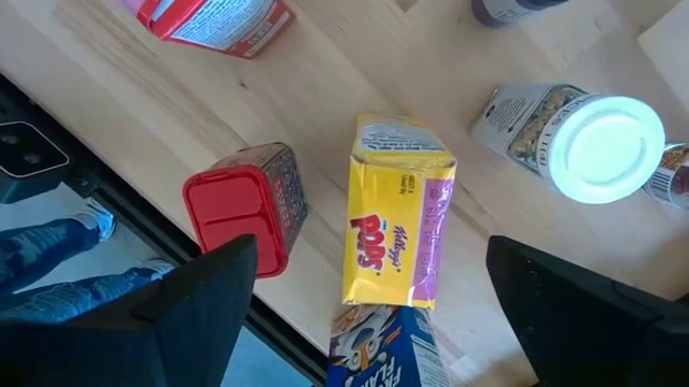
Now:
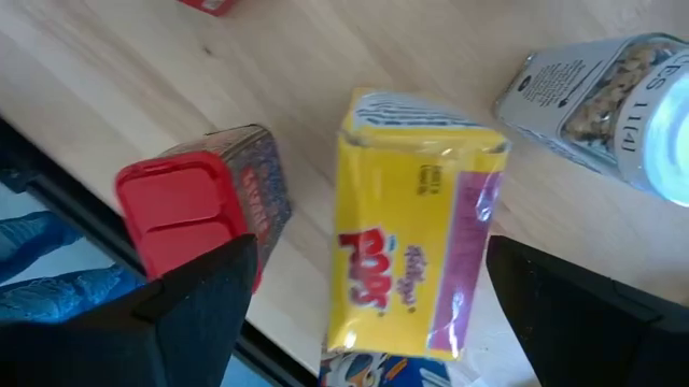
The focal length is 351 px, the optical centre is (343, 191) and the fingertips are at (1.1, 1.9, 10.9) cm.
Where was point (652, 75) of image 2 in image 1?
[555, 115]
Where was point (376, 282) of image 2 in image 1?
[374, 251]
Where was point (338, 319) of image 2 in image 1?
[349, 279]
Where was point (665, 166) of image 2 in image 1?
[565, 174]
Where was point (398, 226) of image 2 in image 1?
[388, 213]
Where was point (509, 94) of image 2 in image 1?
[480, 118]
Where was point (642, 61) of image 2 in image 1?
[556, 103]
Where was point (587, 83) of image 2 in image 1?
[525, 116]
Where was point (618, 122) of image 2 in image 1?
[538, 145]
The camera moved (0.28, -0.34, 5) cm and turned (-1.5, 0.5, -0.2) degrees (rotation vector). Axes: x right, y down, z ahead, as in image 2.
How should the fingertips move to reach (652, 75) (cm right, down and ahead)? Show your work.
In image 1: (555, 115)
Lens distortion: small
Without the rotation = (555, 115) rotated by (1.5, -0.5, 0.2) degrees = (552, 106)
Shift in x = 552 - 652 = -100 px
Pixels from centre = 552 - 343 = 209 px
Depth = (focal length · move right - pixels from centre · move ahead) / shift = (351 · 0.28 - 209 · 5) / (-100) = (98.28 - 1045) / (-100) = -946.72 / (-100) = 9.5 cm
Right of the camera = (x - centre x) · depth / focal length = (652 - 343) · 9.5 / 351 = 8.4 cm
Down from the camera = (y - centre y) · depth / focal length = (75 - 191) · 9.5 / 351 = -3.1 cm
From the fingertips = (right, down, depth) - fingertips = (8.4, -3.1, 9.5) - (1.1, 1.9, 10.9) = (7.3, -5.0, -1.4) cm
Would the fingertips close on that exact spot? no
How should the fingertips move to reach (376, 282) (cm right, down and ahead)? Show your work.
In image 1: (374, 251)
Lens distortion: small
Without the rotation = (374, 251) rotated by (1.5, -0.5, 0.2) degrees = (371, 242)
Shift in y = 242 - 282 = -40 px
Pixels from centre = 242 - 191 = 51 px
Depth = (focal length · move down - pixels from centre · move ahead) / shift = (351 · (-0.34) - 51 · 5) / (-40) = (-119.34 - 255) / (-40) = -374.34 / (-40) = 9.4 cm
Right of the camera = (x - centre x) · depth / focal length = (376 - 343) · 9.4 / 351 = 0.9 cm
Down from the camera = (y - centre y) · depth / focal length = (282 - 191) · 9.4 / 351 = 2.4 cm
From the fingertips = (right, down, depth) - fingertips = (0.9, 2.4, 9.4) - (1.1, 1.9, 10.9) = (-0.2, 0.5, -1.5) cm
Would the fingertips close on that exact spot? yes
